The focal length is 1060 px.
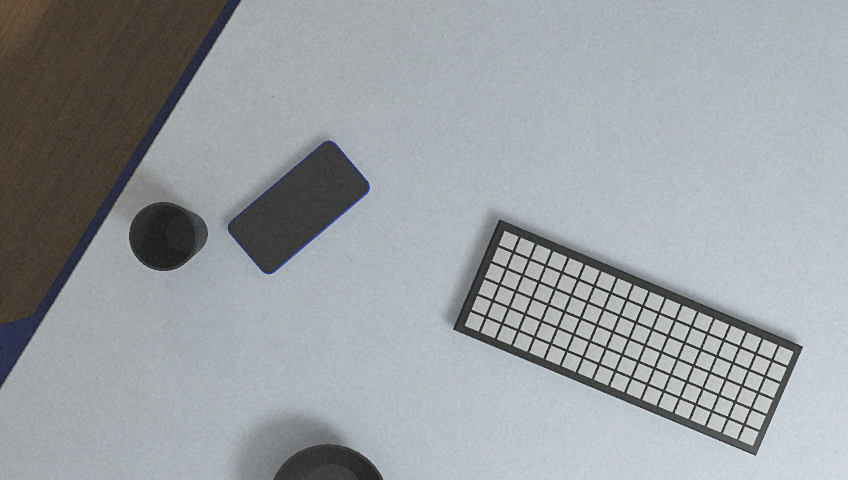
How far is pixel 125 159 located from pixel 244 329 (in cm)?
93.0

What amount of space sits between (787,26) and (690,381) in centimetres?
39.9

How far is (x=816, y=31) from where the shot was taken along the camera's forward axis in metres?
1.150

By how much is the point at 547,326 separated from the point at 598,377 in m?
0.078

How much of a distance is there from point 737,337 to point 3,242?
1.106m

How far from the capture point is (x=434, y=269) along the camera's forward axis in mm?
1160

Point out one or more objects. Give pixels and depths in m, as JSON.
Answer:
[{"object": "cup", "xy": [166, 236], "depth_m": 1.155}]

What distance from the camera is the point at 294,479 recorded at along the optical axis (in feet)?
3.797

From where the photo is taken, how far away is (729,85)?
3.779 feet

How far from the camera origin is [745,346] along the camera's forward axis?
1146mm

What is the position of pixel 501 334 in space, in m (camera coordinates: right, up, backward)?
(0.084, -0.102, -1.146)

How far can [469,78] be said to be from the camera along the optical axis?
3.780 ft

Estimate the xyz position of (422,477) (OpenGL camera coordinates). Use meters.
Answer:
(-0.002, -0.262, -1.169)

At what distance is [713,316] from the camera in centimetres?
114.8

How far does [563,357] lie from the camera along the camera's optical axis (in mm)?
1150
